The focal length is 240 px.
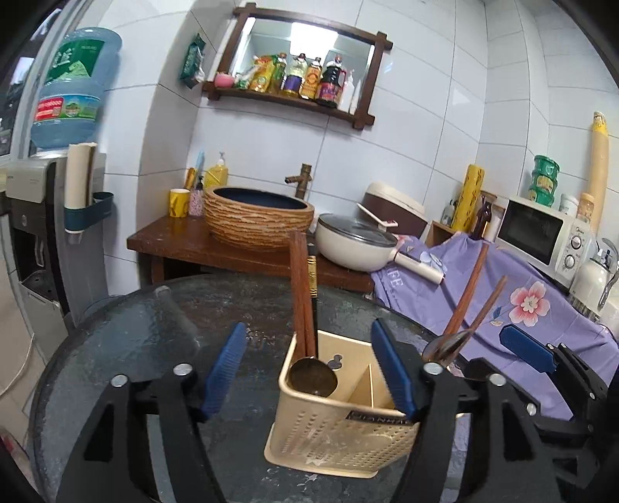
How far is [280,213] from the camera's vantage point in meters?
0.66

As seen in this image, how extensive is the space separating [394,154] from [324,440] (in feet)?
3.84

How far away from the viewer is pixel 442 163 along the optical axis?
1064 mm

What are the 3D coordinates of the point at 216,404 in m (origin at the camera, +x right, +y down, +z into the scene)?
(-0.034, 0.052, 0.070)

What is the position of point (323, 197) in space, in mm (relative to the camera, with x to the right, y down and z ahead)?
(67, -294, 1078)

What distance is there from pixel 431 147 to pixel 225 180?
40.92 inches

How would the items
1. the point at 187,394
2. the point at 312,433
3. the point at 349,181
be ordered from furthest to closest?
1. the point at 349,181
2. the point at 312,433
3. the point at 187,394

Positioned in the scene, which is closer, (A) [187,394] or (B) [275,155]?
(A) [187,394]

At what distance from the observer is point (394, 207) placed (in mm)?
875

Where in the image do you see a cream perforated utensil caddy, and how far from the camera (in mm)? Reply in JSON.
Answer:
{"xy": [341, 437], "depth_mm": 145}

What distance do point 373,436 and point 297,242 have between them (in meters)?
0.16

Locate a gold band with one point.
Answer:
(312, 278)

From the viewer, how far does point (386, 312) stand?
1.871ft

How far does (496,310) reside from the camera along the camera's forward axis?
0.63 metres

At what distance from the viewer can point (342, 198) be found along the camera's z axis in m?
1.09

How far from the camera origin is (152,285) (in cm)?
41.9

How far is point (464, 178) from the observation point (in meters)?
1.11

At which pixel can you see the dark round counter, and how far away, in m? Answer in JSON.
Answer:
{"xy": [128, 329], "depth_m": 0.295}

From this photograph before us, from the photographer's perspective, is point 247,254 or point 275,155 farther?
point 275,155

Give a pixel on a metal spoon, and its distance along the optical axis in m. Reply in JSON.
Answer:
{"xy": [312, 377], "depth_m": 0.156}

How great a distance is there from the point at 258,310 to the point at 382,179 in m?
0.91
